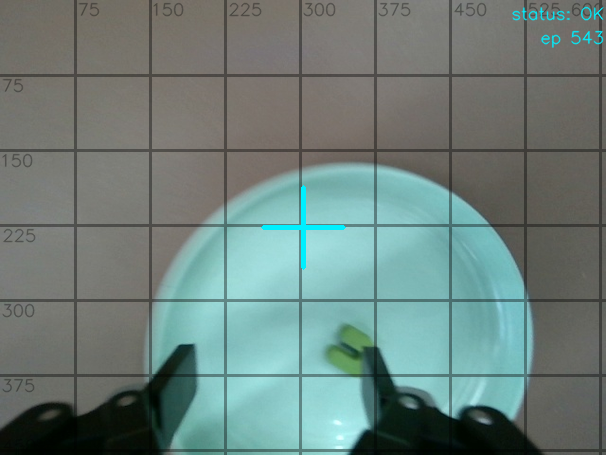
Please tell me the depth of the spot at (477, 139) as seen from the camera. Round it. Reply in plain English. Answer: Looks like 21 centimeters.
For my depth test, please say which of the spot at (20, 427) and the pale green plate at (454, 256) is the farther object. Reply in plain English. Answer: The pale green plate at (454, 256) is the more distant one.
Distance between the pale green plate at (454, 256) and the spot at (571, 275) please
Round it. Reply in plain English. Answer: approx 8 centimeters
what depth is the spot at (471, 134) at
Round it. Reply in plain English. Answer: About 21 centimeters.
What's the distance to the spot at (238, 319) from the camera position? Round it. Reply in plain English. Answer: About 20 centimeters from the camera.
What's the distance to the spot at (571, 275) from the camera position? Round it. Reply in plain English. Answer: I'd estimate 22 centimeters.
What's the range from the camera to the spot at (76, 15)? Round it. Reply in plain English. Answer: It's roughly 18 centimeters from the lens.
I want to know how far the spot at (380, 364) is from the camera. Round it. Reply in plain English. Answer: About 14 centimeters from the camera.
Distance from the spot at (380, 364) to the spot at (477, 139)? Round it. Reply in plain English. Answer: That's roughly 14 centimeters.
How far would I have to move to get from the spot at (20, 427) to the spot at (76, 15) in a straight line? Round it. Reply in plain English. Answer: My estimate is 18 centimeters.
